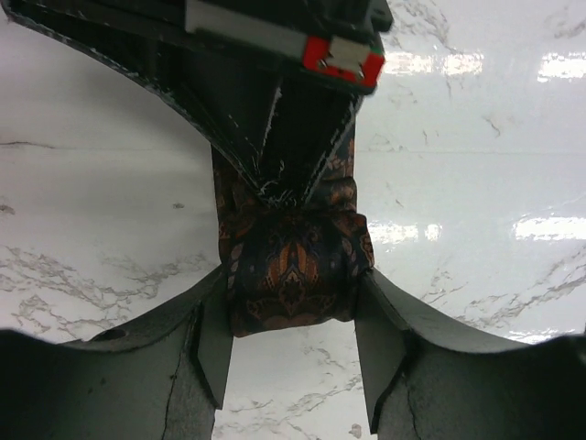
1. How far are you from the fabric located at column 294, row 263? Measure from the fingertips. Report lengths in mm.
22
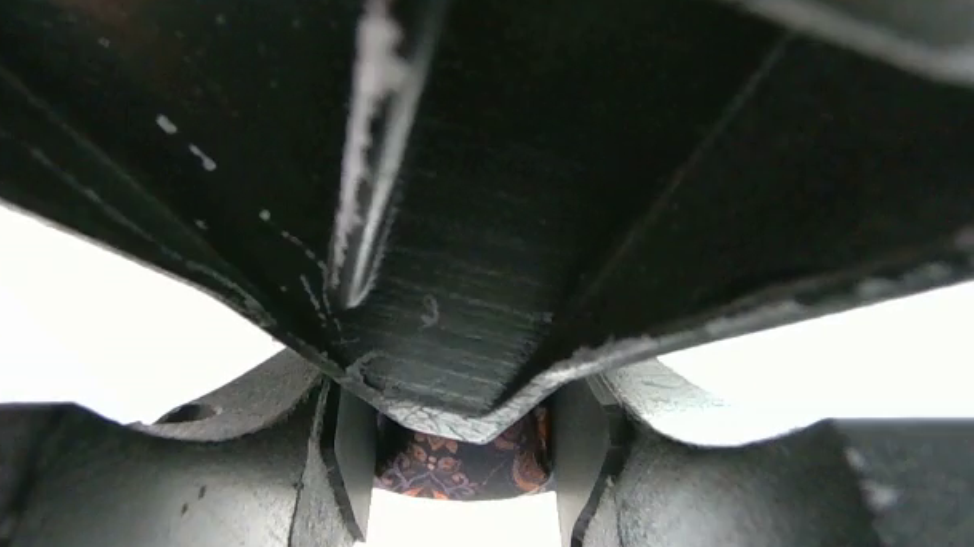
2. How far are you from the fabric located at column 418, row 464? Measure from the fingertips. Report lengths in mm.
42
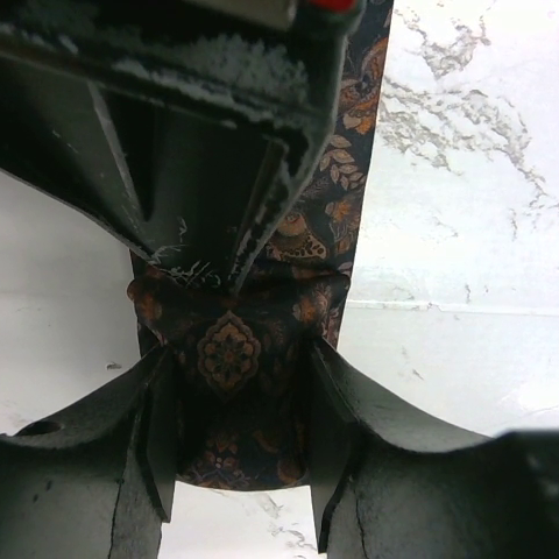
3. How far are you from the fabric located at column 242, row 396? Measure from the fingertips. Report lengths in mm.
33
